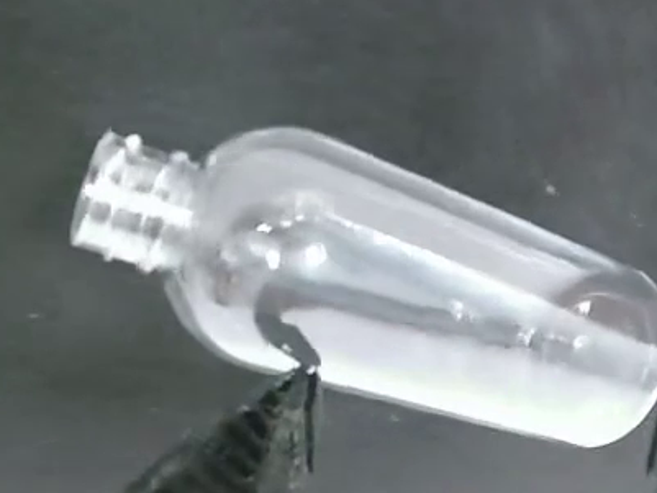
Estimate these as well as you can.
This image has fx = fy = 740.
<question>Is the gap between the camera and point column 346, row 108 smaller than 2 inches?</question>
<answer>No.</answer>
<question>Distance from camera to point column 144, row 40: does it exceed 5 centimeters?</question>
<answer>Yes.</answer>
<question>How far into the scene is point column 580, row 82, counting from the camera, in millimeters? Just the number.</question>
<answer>142</answer>
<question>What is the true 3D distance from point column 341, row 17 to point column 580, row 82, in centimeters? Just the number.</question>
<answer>5.0</answer>
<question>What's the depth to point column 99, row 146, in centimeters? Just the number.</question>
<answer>12.9</answer>
